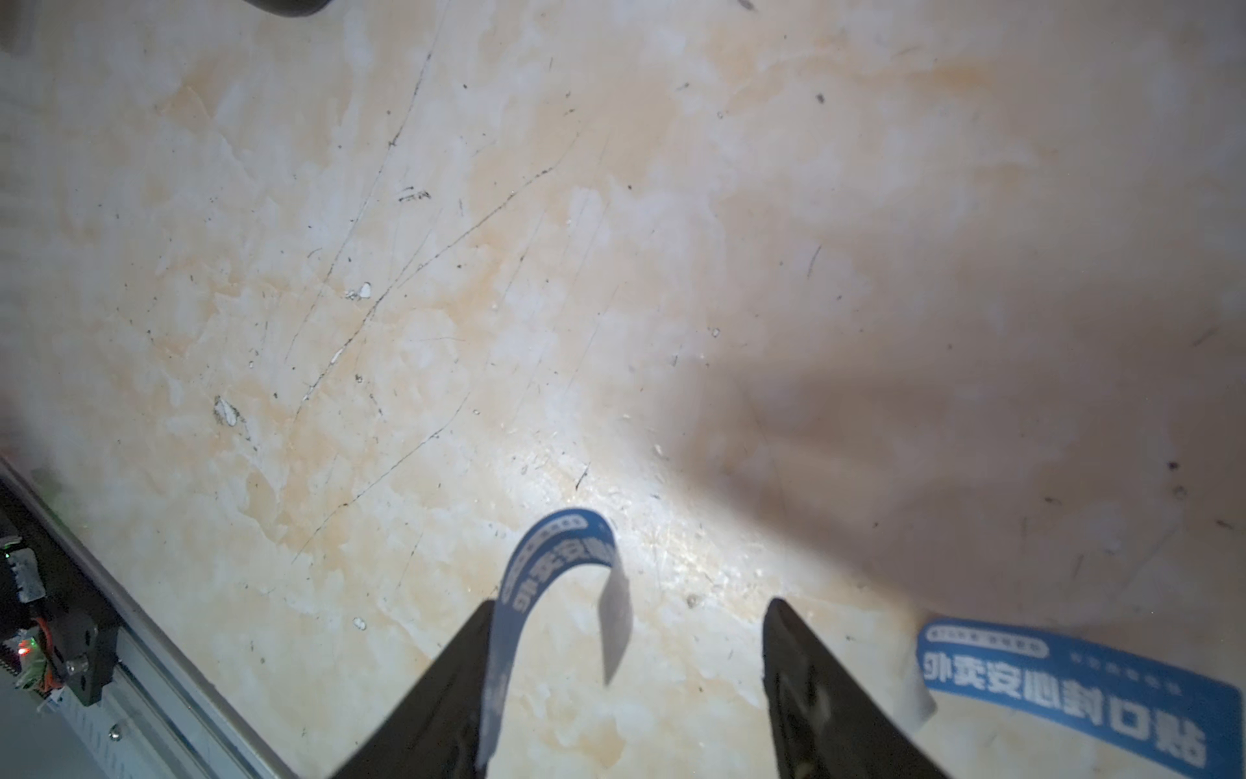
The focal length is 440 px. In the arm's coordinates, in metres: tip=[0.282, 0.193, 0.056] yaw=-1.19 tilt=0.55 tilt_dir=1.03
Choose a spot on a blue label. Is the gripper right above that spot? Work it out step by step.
Blue label: pixel (967, 647)
Where the gripper would land: (684, 542)
Error right in the picture: about 0.078 m
Error up in the picture: about -0.016 m
Picture right, in the arm's axes = (cos(yaw), sin(yaw)) = (cos(-1.19), sin(-1.19)) = (0.372, -0.928)
Picture up, in the arm's axes = (-sin(yaw), cos(yaw)) = (0.928, 0.372)
Move = error right * picture right + error up * picture up = 0.078 * (0.372, -0.928) + (-0.016) * (0.928, 0.372) = (0.014, -0.078) m
New position = tip + move = (0.282, 0.193) + (0.014, -0.078) = (0.296, 0.115) m
Distance to move = sqrt(0.014^2 + (-0.078)^2) = 0.079 m
Lined up (within 0.02 m)? 0.079 >= 0.02, so no
